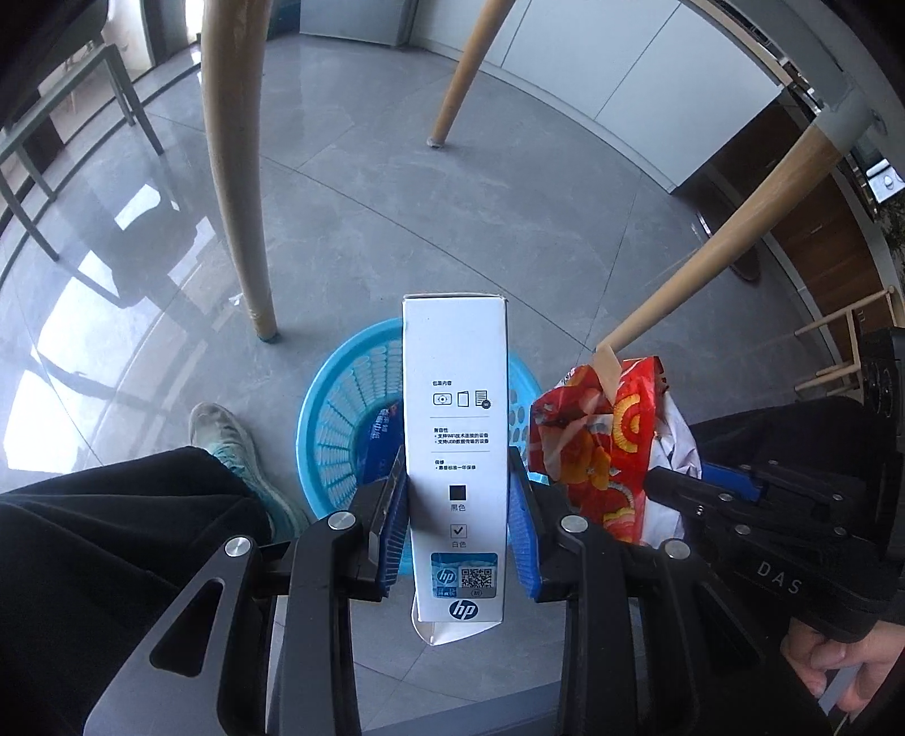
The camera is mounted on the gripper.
### narrower than 2.4 in, the white HP box? (Y/N)
Y

